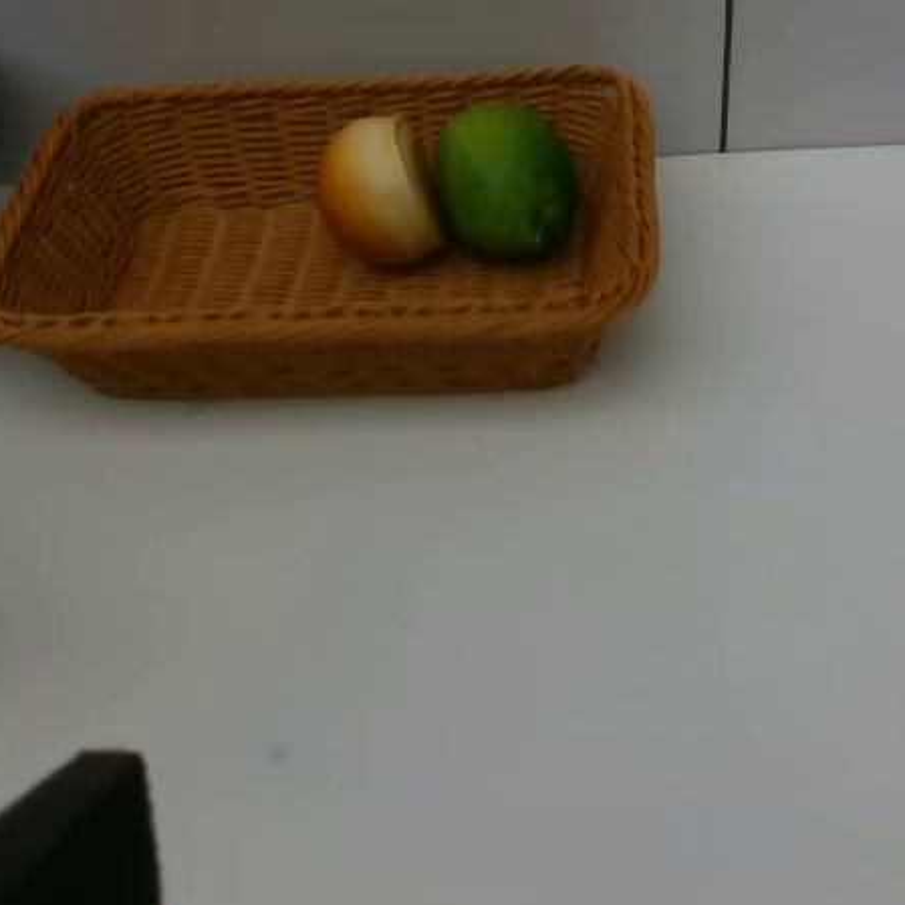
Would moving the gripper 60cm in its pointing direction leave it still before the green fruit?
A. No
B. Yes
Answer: A
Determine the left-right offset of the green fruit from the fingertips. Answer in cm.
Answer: Left by 1.4cm
